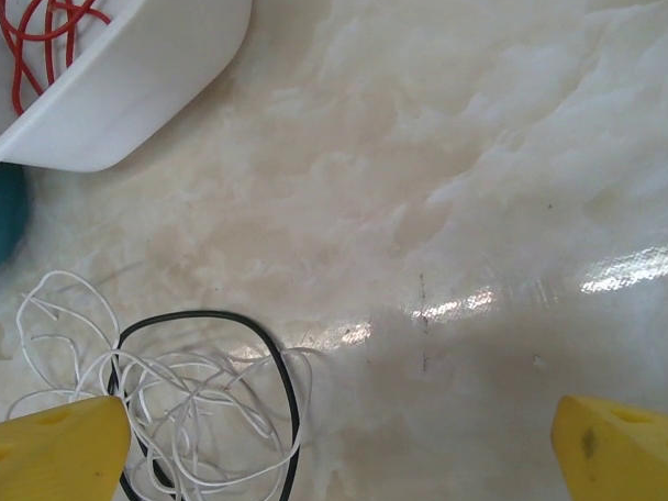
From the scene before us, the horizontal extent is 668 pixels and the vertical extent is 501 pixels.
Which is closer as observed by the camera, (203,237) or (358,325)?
(358,325)

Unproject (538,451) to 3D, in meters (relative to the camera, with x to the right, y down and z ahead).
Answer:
(0.072, 0.070, 0.149)

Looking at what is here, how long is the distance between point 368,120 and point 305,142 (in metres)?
0.029

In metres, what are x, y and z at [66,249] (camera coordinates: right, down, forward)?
(-0.151, 0.000, 0.243)

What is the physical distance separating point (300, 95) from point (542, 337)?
0.458 feet

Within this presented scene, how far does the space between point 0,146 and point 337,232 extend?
13.4cm

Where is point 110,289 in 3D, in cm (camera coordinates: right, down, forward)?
(-11.9, 2.1, 22.9)

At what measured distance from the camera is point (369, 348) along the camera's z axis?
0.174m

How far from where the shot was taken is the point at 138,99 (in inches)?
7.18

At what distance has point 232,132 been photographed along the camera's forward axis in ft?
0.671

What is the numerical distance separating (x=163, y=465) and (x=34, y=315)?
0.120 meters

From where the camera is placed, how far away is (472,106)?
164 millimetres

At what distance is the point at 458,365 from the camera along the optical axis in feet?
0.527

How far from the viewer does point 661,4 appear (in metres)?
0.142

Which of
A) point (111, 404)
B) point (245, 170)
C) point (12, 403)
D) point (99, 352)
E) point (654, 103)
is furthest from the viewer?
point (12, 403)

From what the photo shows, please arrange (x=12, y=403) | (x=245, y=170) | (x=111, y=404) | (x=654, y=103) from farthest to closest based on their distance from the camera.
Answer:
(x=12, y=403) → (x=245, y=170) → (x=654, y=103) → (x=111, y=404)

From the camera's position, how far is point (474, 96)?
16.4 cm

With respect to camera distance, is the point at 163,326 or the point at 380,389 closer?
the point at 380,389

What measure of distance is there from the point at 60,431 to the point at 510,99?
165 mm

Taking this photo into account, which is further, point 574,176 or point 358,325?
point 358,325

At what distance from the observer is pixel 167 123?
22.0cm

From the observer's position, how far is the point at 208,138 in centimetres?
21.0
